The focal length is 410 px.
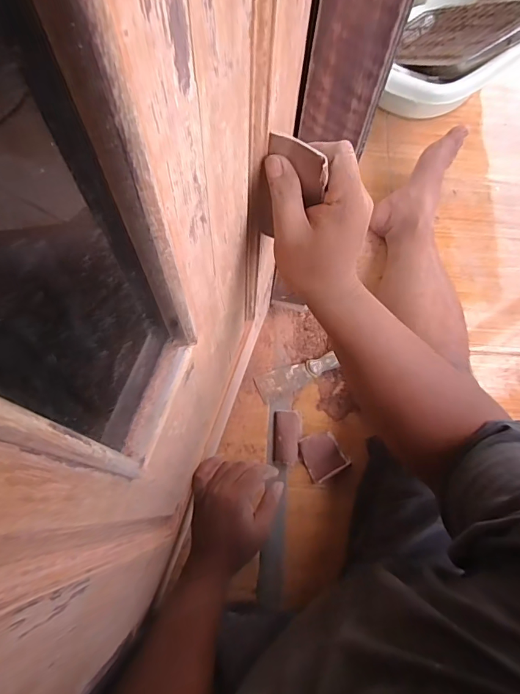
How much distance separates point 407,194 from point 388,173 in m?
0.124

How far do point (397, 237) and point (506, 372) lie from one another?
1.002 ft

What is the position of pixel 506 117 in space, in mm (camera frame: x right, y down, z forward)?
(576, -537, 968)

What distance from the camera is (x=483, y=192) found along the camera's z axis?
867 mm

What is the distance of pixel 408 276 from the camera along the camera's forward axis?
69.7 centimetres

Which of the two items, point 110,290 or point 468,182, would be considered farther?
point 468,182

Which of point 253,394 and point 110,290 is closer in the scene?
point 110,290

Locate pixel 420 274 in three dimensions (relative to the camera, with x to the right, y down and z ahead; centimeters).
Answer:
(26.7, -12.1, 68.9)

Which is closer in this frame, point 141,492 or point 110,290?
point 110,290

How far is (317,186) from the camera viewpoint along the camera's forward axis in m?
0.312

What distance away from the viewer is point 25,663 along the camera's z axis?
0.557ft

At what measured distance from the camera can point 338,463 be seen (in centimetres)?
64.2

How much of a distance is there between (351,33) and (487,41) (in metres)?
0.621

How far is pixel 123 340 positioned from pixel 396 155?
0.879 meters

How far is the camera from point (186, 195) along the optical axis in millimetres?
193

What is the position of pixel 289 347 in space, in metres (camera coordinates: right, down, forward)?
(0.052, 0.000, 0.722)

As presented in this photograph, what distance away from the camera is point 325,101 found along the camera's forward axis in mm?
368

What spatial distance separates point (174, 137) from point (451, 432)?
12.90 inches

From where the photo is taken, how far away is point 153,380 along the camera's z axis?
26.7cm

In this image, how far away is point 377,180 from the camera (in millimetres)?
851

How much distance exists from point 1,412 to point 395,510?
1.727 ft

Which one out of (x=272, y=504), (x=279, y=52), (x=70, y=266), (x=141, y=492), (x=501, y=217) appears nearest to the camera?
(x=70, y=266)

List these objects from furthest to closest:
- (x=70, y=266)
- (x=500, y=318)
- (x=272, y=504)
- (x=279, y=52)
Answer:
(x=500, y=318)
(x=272, y=504)
(x=279, y=52)
(x=70, y=266)
